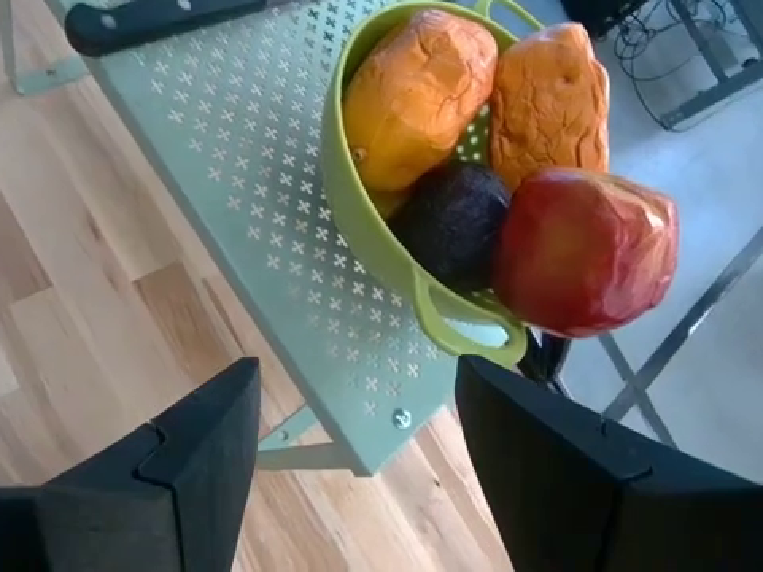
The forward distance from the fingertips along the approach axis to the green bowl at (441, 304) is 0.077 metres.
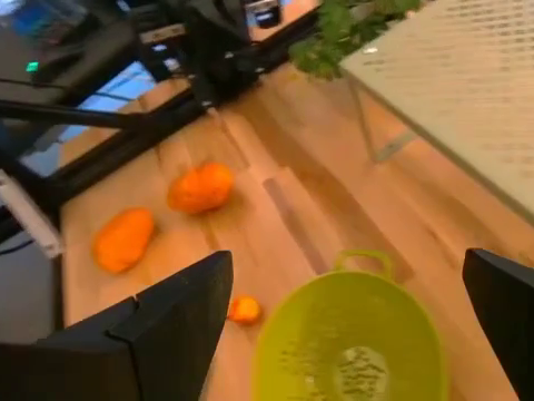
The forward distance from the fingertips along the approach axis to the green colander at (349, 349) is 0.172 metres.
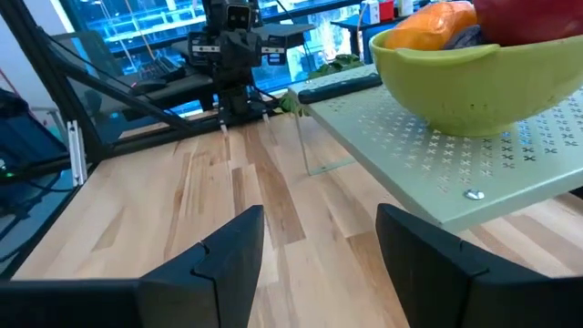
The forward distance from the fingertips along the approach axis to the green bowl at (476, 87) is 0.072 metres.
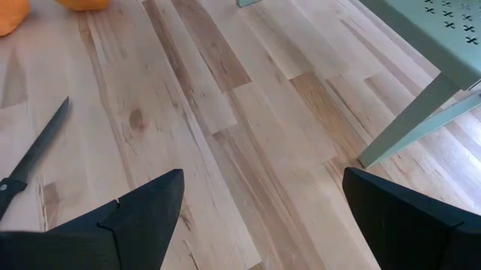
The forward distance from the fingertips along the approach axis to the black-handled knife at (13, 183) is 0.119 metres.
